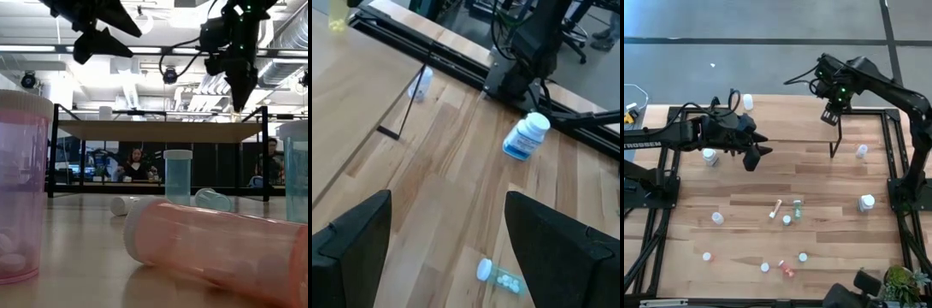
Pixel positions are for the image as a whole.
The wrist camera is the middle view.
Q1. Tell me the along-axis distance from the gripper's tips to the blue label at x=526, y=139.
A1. About 36.4 cm.

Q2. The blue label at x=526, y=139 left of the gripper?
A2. No.

